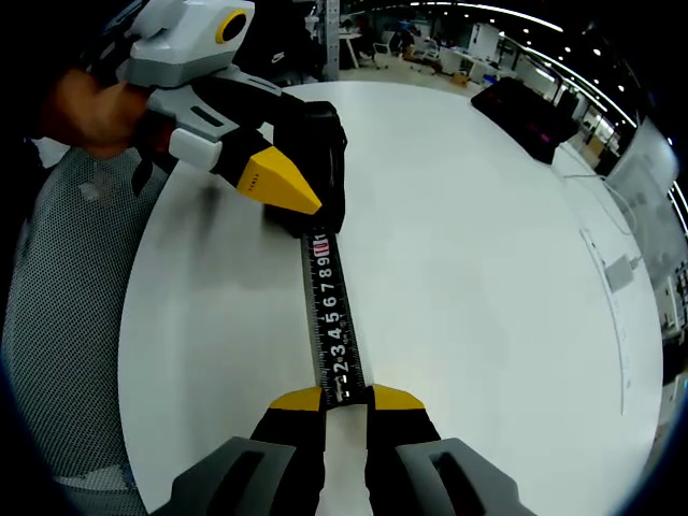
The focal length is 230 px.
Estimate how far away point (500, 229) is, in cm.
17.6
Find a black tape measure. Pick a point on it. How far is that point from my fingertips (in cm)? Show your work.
Where the fingertips would meet: pixel (353, 377), depth: about 12.5 cm
Black tape measure: pixel (333, 335), depth: about 11.8 cm
Ahead = object depth - fingertip depth = 11.8 - 12.5 = -0.7 cm
Right of the fingertips: about -1.1 cm
Down from the fingertips: about -2.9 cm
Distance = sqrt(ahead^2 + right^2 + down^2) = sqrt((-0.7)^2 + (-1.1)^2 + (-2.9)^2) = 3.2 cm
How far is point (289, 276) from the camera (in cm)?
15.8
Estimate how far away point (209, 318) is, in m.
0.142
